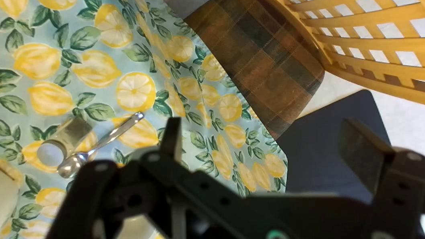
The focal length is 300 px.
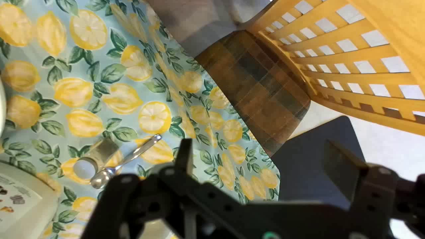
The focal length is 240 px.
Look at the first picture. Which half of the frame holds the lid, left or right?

Left

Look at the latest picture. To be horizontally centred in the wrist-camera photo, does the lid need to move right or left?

Right

